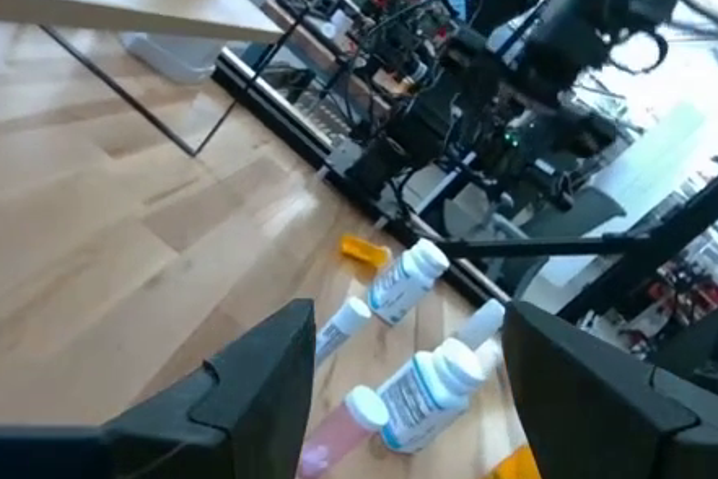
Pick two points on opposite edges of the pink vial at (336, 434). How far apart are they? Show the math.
Real size ≈ 2.2 cm
Edge pixels: (323, 421), (351, 448)
Size in the image = √((351 - 323)² + (448 - 421)²) = 39 px
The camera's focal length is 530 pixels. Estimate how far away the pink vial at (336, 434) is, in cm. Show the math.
Distance = focal length × real size / size in the image = 530 × 2.2 / 39 = 29.9 cm
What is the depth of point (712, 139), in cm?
364.0
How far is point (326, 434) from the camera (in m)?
0.30
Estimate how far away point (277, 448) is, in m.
0.08
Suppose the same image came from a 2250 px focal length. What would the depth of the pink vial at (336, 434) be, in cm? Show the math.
Distance = focal length × real size / size in the image = 2250 × 2.2 / 39 = 126.9 cm
